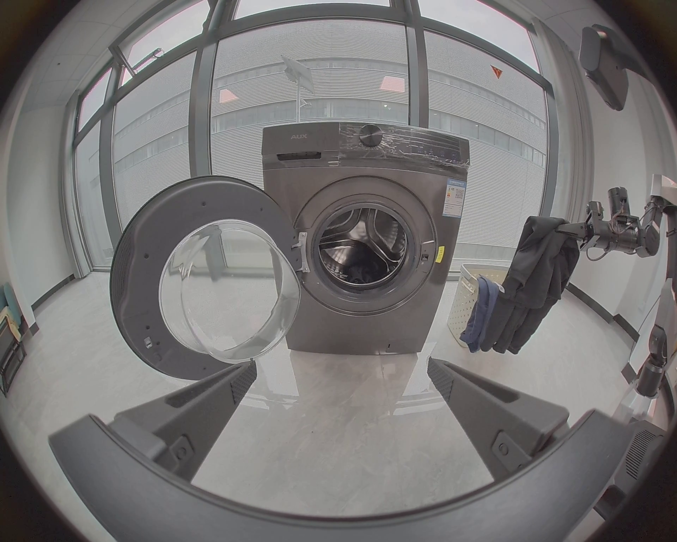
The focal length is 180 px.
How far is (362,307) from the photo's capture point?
63.0cm

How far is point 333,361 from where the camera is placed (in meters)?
0.721

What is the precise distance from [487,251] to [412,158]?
147.8 centimetres

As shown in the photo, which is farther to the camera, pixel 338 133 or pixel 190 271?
pixel 338 133

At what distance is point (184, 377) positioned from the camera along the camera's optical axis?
0.269m

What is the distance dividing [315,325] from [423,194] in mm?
569

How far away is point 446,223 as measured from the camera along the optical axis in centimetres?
48.5

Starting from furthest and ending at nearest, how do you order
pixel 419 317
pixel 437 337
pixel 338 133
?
pixel 437 337 → pixel 419 317 → pixel 338 133

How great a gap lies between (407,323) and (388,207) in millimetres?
424

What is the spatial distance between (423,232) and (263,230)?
17.32 inches

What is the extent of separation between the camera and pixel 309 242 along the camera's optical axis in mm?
540

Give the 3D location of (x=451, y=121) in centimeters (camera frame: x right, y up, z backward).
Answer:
(78.7, 103.6, -91.5)

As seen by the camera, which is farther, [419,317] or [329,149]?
[419,317]

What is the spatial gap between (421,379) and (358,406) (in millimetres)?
276

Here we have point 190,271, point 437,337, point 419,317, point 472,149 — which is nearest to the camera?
point 190,271

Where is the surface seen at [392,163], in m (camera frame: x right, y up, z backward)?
(0.141, 0.279, -0.422)

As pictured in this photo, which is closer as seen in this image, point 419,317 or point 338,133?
point 338,133

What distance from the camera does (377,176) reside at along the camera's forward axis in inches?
17.59

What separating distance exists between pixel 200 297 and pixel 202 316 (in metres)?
0.039

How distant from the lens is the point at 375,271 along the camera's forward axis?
79.7 centimetres

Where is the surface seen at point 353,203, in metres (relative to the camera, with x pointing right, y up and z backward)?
(0.041, 0.185, -0.481)

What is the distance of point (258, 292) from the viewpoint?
404 mm

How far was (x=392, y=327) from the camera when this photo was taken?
659 millimetres
